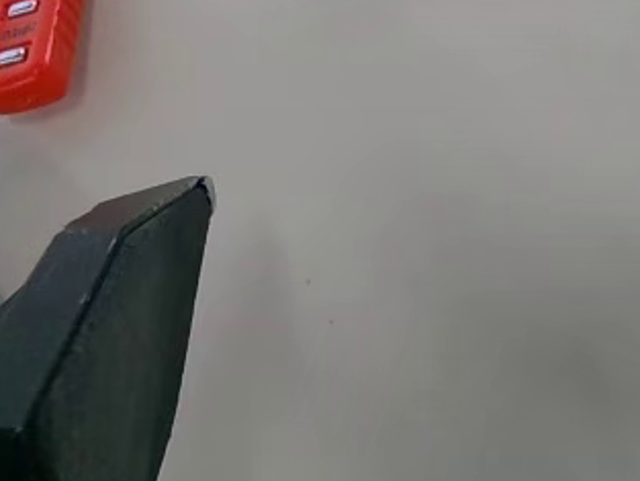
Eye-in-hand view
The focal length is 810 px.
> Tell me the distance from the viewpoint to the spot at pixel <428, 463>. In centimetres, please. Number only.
11.4
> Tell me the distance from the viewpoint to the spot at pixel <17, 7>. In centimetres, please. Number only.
17.3
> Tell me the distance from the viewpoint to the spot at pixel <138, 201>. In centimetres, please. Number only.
9.2
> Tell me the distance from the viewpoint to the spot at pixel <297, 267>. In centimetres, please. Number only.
13.3
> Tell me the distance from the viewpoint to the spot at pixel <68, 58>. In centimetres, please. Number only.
17.1
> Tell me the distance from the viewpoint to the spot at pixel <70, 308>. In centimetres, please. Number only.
7.0
